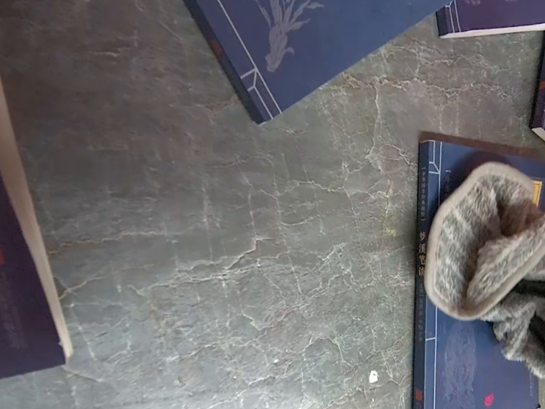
Prompt: Tell me how far it is between the book seen at (475, 393) and the grey striped fluffy cloth seen at (483, 249). Roughly is fine. Tell me briefly.
Response: About 10 centimetres, straight-line.

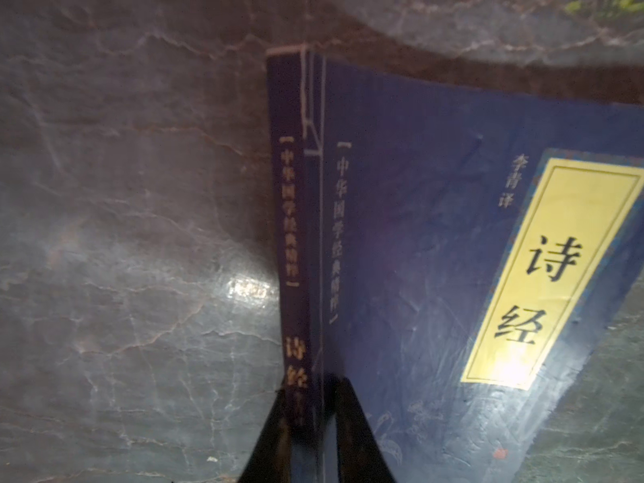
Prompt: Tell me how far it is between the yellow title label seen at (557, 270) and the surface at (633, 396). Roughly is fine. Tell me briefly.
Response: About 11 centimetres, straight-line.

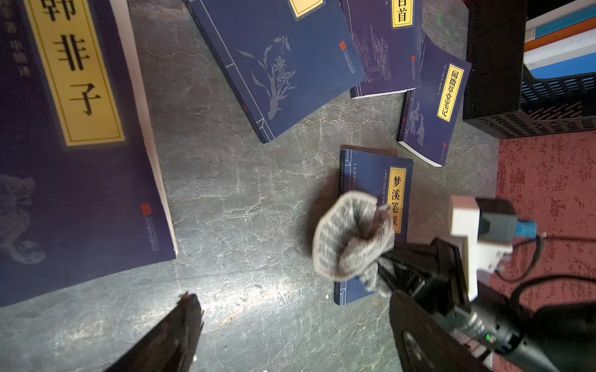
Prompt: Tell me how far it is between the surface at (365, 98) and the blue paperback book seen at (370, 171). Roughly is fine. Tell me briefly.
Response: About 10 centimetres, straight-line.

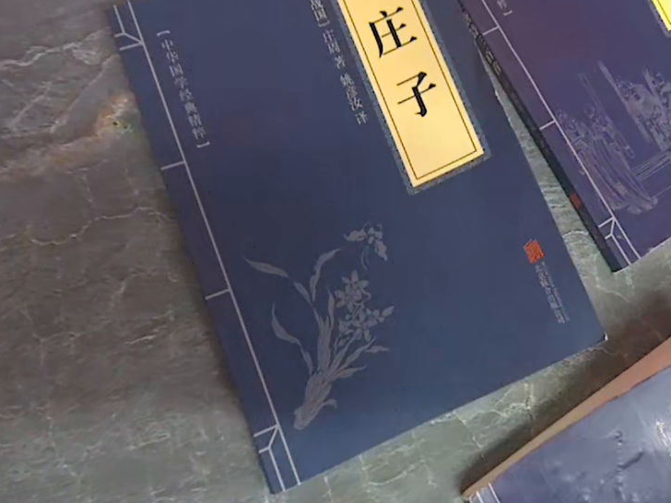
Prompt: Tell me how far it is between the surface at (303, 7) and the surface at (206, 345). Roughly is fine. Tell me briefly.
Response: About 13 centimetres, straight-line.

